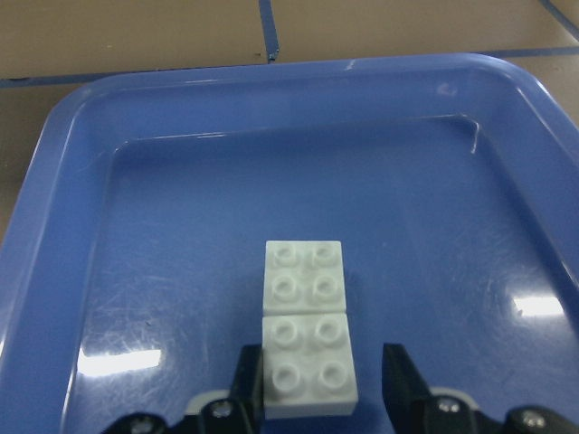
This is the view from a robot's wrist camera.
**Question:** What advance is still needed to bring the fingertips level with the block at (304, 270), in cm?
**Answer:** Something like 1.3 cm.

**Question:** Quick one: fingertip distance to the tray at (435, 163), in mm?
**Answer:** roughly 135 mm

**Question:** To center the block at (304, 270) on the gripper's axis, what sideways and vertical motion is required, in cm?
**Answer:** It's 0.7 cm left and 3.6 cm up in the gripper's frame.

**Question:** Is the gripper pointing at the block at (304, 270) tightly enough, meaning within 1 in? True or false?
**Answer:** false

